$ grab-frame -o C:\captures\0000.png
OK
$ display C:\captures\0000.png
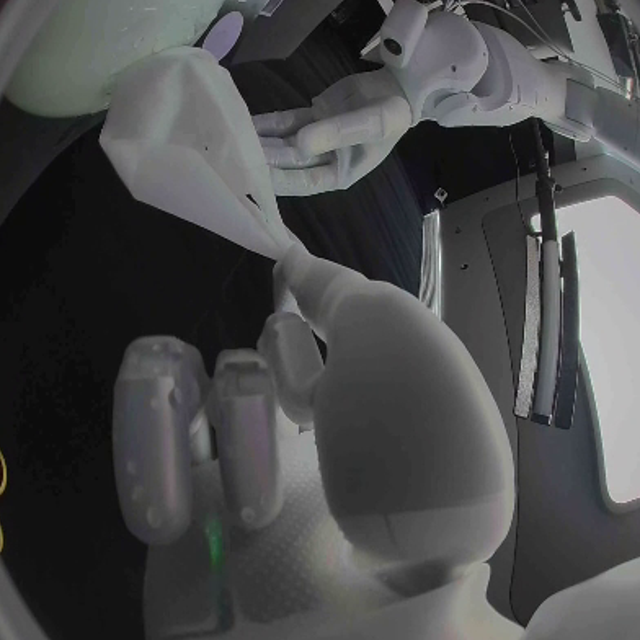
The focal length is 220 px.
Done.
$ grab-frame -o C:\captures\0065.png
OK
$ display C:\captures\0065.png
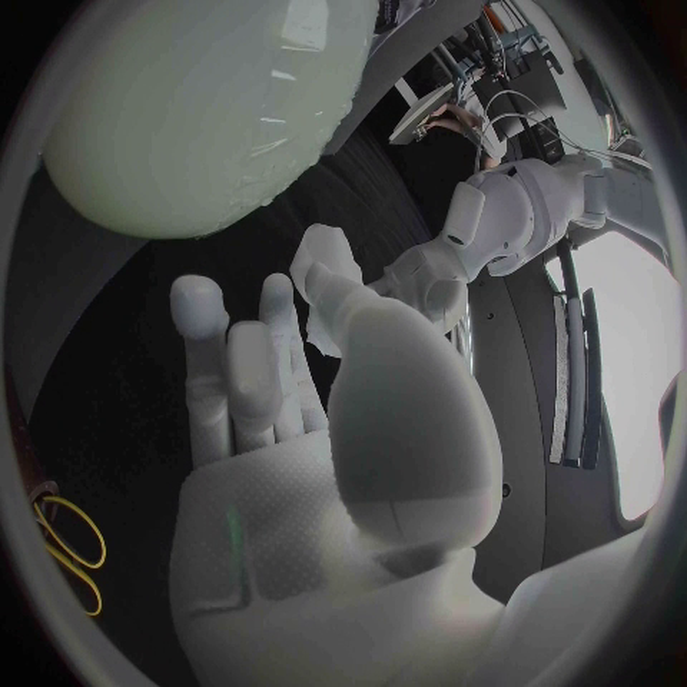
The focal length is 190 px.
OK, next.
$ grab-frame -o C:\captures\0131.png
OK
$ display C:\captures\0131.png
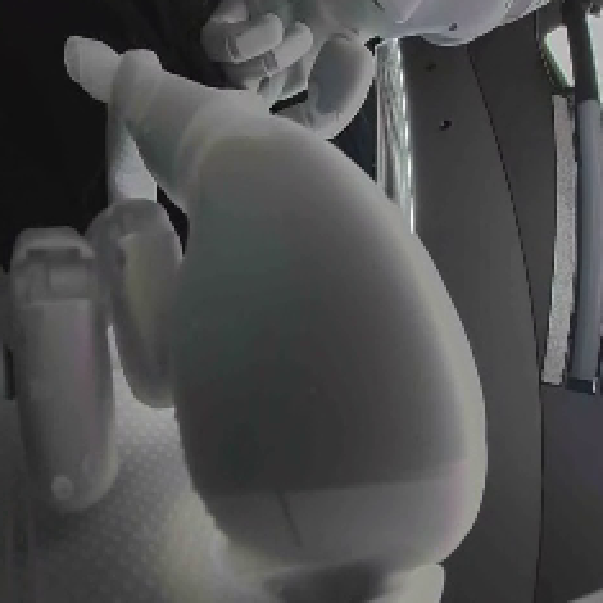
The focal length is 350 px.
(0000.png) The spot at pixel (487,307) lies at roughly 5 feet from the camera.
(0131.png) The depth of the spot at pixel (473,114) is 6 feet.
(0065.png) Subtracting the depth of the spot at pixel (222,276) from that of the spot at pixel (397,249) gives 3 feet.
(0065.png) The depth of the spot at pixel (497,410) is 4 feet.
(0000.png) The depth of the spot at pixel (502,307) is 4 feet.
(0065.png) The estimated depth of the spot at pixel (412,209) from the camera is 7 feet.
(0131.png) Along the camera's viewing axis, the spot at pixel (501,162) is 5 feet out.
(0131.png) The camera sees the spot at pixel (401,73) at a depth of 8 feet.
